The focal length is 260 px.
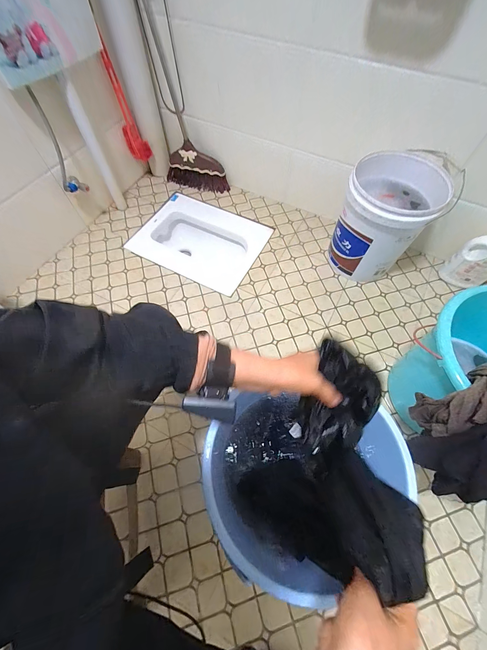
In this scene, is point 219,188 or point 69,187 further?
point 219,188

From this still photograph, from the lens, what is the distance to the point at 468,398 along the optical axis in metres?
0.492

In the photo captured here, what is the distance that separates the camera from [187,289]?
3.561 ft

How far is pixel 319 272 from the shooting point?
1.131 meters

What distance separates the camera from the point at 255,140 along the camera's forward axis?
3.919 feet

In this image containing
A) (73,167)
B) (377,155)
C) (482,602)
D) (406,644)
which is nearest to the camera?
(406,644)

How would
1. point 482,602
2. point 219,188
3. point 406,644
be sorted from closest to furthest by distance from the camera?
point 406,644
point 482,602
point 219,188

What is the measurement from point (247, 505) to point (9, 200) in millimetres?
1356

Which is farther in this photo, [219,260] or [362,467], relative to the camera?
[219,260]

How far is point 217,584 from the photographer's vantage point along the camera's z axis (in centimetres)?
66.8

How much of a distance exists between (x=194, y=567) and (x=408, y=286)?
119.9 cm

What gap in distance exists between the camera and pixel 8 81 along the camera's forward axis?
2.380 feet

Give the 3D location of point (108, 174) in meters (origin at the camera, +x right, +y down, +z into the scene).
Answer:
(-0.617, -0.687, 1.204)

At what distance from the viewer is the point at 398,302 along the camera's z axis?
1.055 metres

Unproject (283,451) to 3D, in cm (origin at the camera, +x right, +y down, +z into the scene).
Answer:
(9.4, 29.6, 61.4)

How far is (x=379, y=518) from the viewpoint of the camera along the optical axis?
0.293 metres

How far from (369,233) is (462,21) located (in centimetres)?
49.6

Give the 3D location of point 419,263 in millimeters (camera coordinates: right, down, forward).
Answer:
(753, -263, 1128)

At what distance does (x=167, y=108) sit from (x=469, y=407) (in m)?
1.574

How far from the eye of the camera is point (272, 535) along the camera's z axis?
0.500 meters

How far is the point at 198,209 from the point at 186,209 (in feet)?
0.188

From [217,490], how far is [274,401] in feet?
0.768

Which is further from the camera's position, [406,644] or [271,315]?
[271,315]
